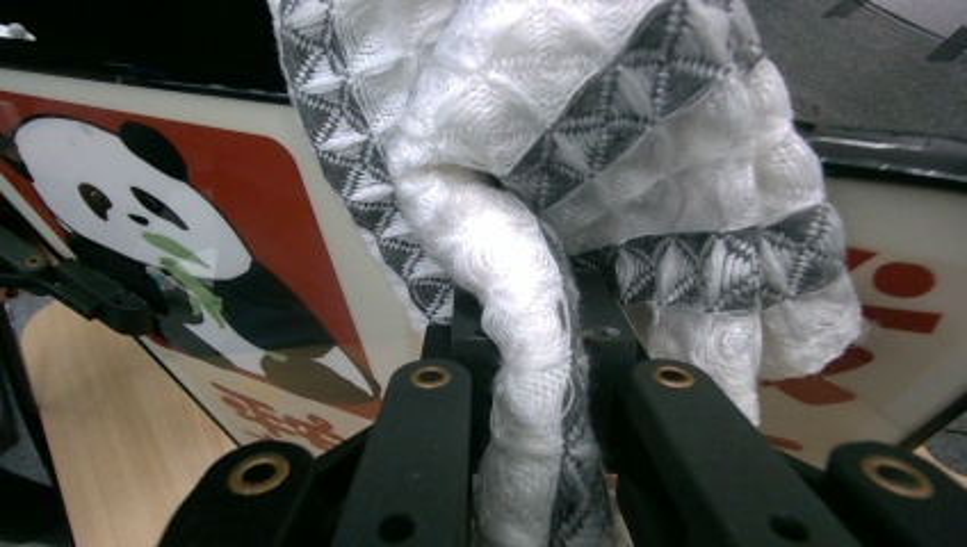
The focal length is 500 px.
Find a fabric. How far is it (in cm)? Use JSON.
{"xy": [546, 135], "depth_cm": 6.9}
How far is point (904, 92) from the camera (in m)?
1.154
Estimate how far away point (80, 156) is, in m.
0.149
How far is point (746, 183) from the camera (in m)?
0.070
